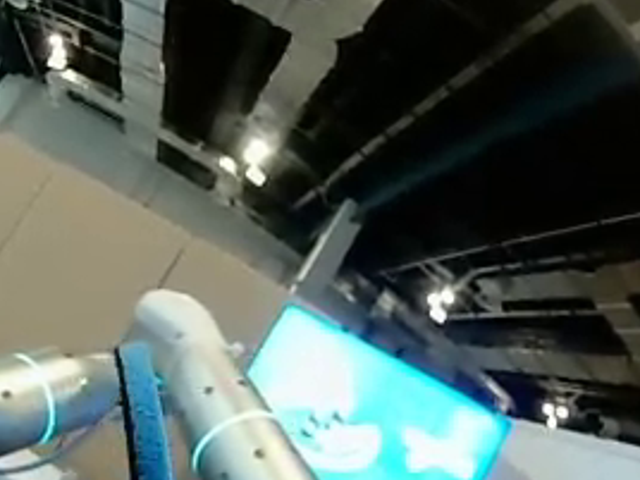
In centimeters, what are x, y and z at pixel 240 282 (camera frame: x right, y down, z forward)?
(-35.3, 19.0, 220.9)

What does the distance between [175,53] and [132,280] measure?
5.038 meters

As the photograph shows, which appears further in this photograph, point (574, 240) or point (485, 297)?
point (485, 297)

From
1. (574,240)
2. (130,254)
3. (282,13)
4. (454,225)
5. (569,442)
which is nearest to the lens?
(130,254)

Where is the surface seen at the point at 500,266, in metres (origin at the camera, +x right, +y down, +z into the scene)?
(2.406, 0.220, 6.436)

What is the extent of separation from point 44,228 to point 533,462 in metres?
3.083

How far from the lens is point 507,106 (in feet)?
14.849

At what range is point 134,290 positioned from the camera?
2.108 meters

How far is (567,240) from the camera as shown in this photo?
5.334 meters

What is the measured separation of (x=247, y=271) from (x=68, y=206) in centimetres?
90.0

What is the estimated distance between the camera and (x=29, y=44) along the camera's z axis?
6972 millimetres

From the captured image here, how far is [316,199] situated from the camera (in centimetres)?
747.7

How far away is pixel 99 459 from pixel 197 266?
3.178 feet

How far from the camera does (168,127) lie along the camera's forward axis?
741.3 centimetres

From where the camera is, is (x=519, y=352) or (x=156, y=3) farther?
(x=519, y=352)

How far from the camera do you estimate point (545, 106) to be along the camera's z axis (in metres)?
4.169

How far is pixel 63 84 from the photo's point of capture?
23.578 ft

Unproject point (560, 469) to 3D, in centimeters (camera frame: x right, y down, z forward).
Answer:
(154.6, 121.7, 260.8)

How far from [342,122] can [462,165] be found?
1.545m

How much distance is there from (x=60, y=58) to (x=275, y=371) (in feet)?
23.525

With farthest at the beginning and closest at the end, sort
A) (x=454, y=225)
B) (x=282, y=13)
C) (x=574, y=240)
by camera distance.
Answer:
(x=454, y=225) → (x=574, y=240) → (x=282, y=13)

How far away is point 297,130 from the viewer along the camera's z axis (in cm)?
658.4
